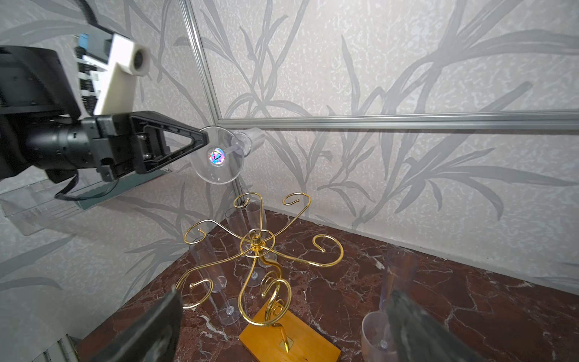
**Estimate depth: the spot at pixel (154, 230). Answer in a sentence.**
The camera sees the spot at pixel (154, 230) at a depth of 0.772 m.

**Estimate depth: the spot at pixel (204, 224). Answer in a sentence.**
The camera sees the spot at pixel (204, 224) at a depth of 0.952 m.

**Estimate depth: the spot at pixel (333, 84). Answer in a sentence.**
The camera sees the spot at pixel (333, 84) at a depth of 0.605 m.

